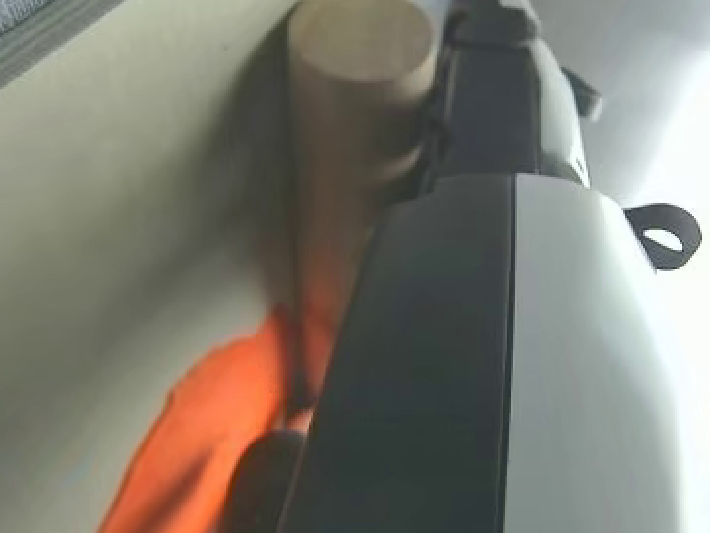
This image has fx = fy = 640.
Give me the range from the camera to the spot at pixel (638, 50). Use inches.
9
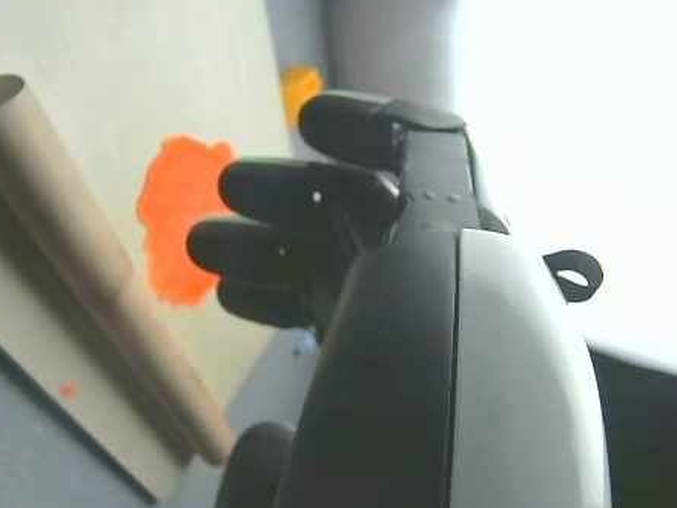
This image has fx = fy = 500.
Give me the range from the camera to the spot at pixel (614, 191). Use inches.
16
